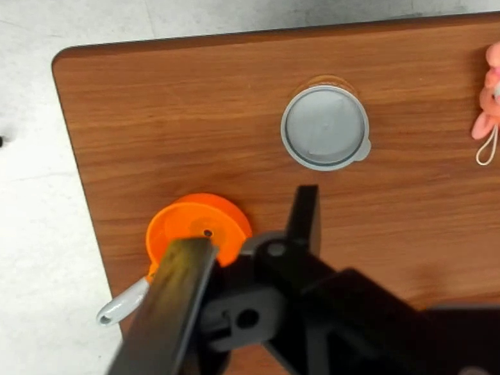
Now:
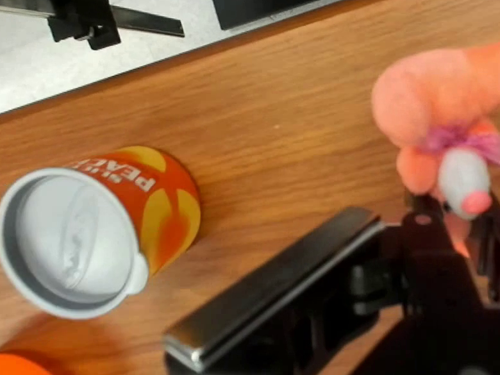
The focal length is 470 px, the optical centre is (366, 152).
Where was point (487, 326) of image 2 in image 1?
on the gripper
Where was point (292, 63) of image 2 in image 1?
[439, 46]
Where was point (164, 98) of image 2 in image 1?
[357, 50]
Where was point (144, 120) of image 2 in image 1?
[340, 61]
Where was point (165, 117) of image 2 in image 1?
[354, 62]
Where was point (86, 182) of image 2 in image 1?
[345, 97]
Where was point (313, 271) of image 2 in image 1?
on the gripper
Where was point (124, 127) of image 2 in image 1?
[326, 63]
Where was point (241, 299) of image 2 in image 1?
on the gripper
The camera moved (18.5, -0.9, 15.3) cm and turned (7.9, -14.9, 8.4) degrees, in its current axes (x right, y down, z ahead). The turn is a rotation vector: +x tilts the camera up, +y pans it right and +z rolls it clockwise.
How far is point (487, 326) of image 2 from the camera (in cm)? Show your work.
Same point in image 1: it moves with the camera, so can't triangulate
Depth by eye ~ 8.2 cm
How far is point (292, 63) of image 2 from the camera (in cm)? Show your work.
Same point in image 1: (439, 46)
Lens distortion: small
Corrected for the turn = (439, 46) rotated by (-7.9, 14.9, -8.4) degrees = (556, 88)
Shift in x = 556 - 292 = 264 px
Pixels from centre = 556 - 366 = 190 px
Depth = (focal length * move right - pixels from centre * move ahead) / shift = (470 * 18.5 - 190 * 15.3) / 264 = (8695 - 2907) / 264 = 5788 / 264 = 21.9 cm
